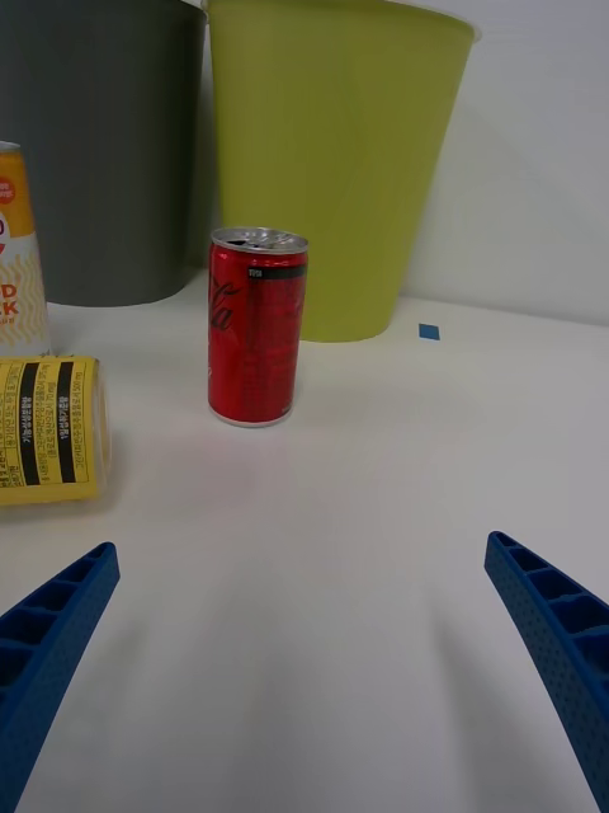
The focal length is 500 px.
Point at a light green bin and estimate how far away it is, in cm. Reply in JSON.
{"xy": [348, 131], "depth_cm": 33.1}
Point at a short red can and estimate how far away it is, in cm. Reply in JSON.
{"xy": [256, 292], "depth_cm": 25.0}
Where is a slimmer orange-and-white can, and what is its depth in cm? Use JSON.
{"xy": [24, 323], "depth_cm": 29.7}
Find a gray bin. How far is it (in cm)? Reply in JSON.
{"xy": [104, 120], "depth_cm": 35.8}
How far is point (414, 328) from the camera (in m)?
0.47
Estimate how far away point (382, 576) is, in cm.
20.9
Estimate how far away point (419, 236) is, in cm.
53.1
